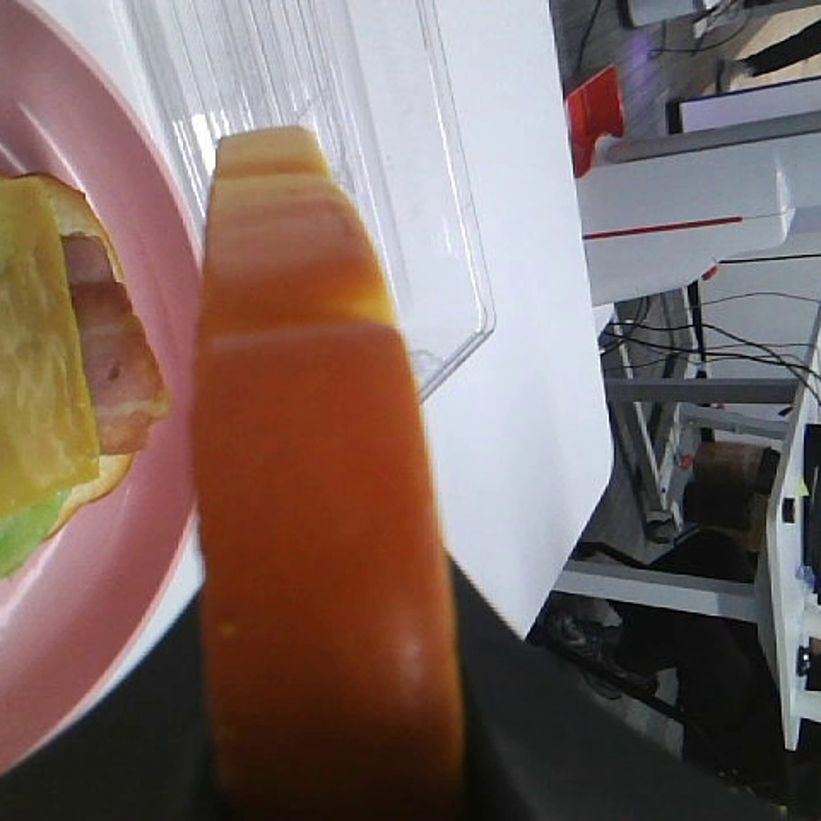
> From which side should air be blown at the bacon strip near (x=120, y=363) to move it toward the photo's middle, right or left?
left
> Turning the camera which way, left or right, would fail to move the bacon strip toward the centre of the frame?
right
